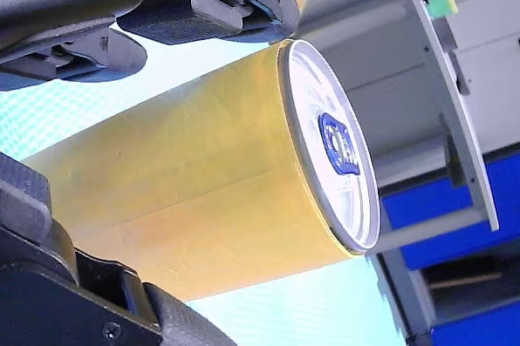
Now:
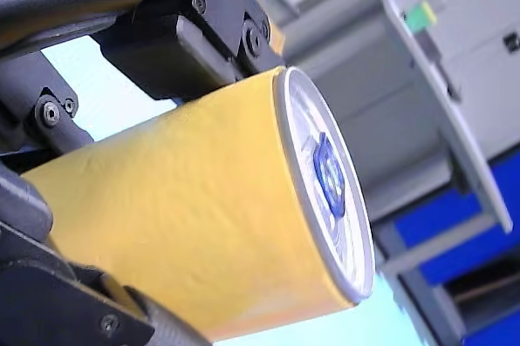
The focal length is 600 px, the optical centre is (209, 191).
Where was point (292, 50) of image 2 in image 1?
[309, 13]
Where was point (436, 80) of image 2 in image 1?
[448, 68]
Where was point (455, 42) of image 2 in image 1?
[472, 35]
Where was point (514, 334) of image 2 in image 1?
[484, 333]
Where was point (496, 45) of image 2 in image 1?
[509, 45]
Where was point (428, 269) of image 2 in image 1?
[410, 253]
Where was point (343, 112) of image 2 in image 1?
[349, 82]
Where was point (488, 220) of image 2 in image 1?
[476, 215]
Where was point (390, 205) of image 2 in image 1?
[381, 180]
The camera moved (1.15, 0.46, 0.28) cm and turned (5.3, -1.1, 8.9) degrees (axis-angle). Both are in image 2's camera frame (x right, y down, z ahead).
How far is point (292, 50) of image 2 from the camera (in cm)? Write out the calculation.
Match in image 1: (309, 13)
Lens distortion: too large to triangulate
Depth ≈ 234.2 cm
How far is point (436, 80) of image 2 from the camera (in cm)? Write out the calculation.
Match in image 1: (448, 68)
Lens distortion: too large to triangulate
Depth ≈ 148.8 cm
